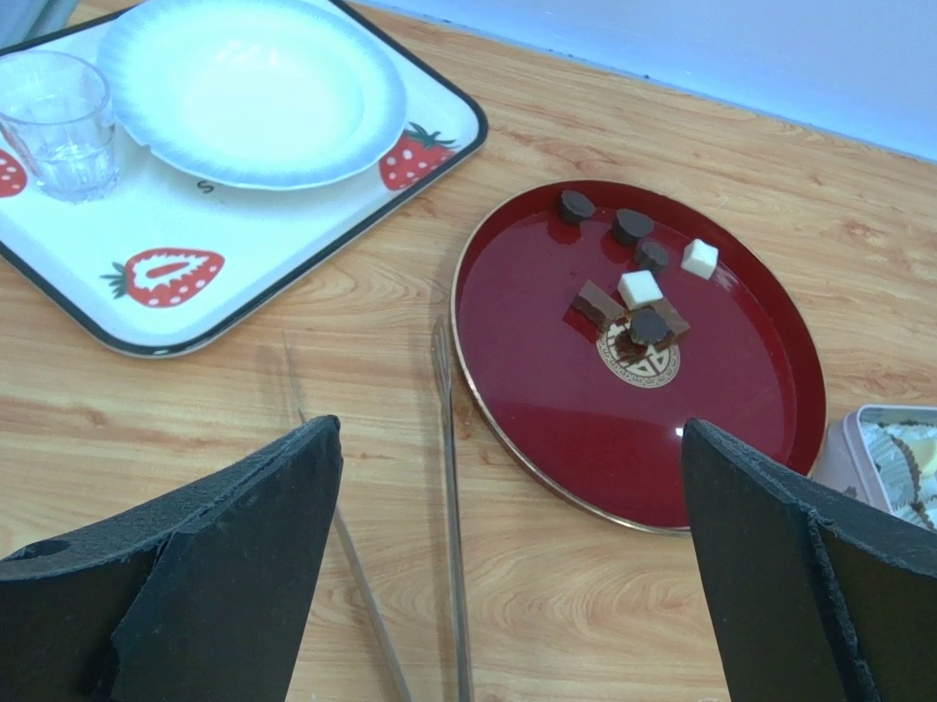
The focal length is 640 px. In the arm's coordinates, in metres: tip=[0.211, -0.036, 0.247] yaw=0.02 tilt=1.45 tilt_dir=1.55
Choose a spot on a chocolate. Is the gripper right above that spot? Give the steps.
Chocolate: pixel (576, 208)
Where the gripper would land: (384, 617)
Offset right in the image ~ 0.115 m
Offset up in the image ~ 0.317 m
Image right, in the arm's axes = (cos(yaw), sin(yaw)) = (cos(0.02), sin(0.02)) = (1.000, 0.020)
Image up, in the arm's axes = (-sin(yaw), cos(yaw)) = (-0.020, 1.000)
Move = offset right * image right + offset up * image up = 0.115 * (1.000, 0.020) + 0.317 * (-0.020, 1.000) = (0.109, 0.319) m
New position = tip + move = (0.211, -0.036) + (0.109, 0.319) = (0.320, 0.283) m
Distance to move = sqrt(0.109**2 + 0.319**2) = 0.337 m
Lined up (within 0.02 m)? 0.337 >= 0.02, so no
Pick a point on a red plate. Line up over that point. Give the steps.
Red plate: pixel (589, 412)
Where the gripper would land: (384, 617)
Offset right in the image ~ 0.126 m
Offset up in the image ~ 0.144 m
Image right, in the arm's axes = (cos(yaw), sin(yaw)) = (cos(0.02), sin(0.02)) = (1.000, 0.020)
Image up, in the arm's axes = (-sin(yaw), cos(yaw)) = (-0.020, 1.000)
Move = offset right * image right + offset up * image up = 0.126 * (1.000, 0.020) + 0.144 * (-0.020, 1.000) = (0.123, 0.147) m
New position = tip + move = (0.211, -0.036) + (0.123, 0.147) = (0.334, 0.111) m
Distance to move = sqrt(0.123**2 + 0.147**2) = 0.192 m
Lined up already (within 0.02 m)? 0.192 >= 0.02, so no
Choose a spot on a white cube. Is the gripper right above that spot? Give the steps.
White cube: pixel (697, 254)
Where the gripper would land: (384, 617)
Offset right in the image ~ 0.226 m
Offset up in the image ~ 0.299 m
Image right, in the arm's axes = (cos(yaw), sin(yaw)) = (cos(0.02), sin(0.02)) = (1.000, 0.020)
Image up, in the arm's axes = (-sin(yaw), cos(yaw)) = (-0.020, 1.000)
Move = offset right * image right + offset up * image up = 0.226 * (1.000, 0.020) + 0.299 * (-0.020, 1.000) = (0.220, 0.304) m
New position = tip + move = (0.211, -0.036) + (0.220, 0.304) = (0.431, 0.268) m
Distance to move = sqrt(0.220**2 + 0.304**2) = 0.375 m
Lined up (within 0.02 m)? 0.375 >= 0.02, so no
